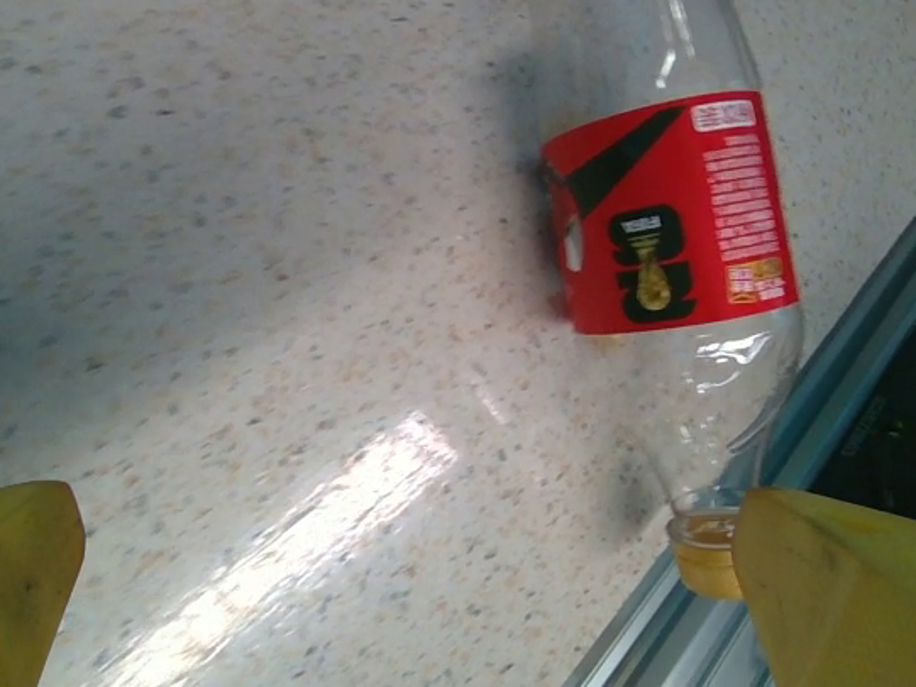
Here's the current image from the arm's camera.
- How far is the yellow cap at [701, 544] from the fingertips, broken down into sideways, up-down and forward-back? No need to be exact.
- right 10 cm, down 10 cm and forward 8 cm
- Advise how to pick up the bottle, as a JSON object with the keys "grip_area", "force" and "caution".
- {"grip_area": "around the middle, across the label", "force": "gentle", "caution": "it looks empty and may roll or dent if pushed or squeezed"}
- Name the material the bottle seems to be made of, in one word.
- Plastic
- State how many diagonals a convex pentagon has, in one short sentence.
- A convex pentagon has five diagonals.
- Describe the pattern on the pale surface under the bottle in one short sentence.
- It is covered in small scattered speckles of grey and brown.
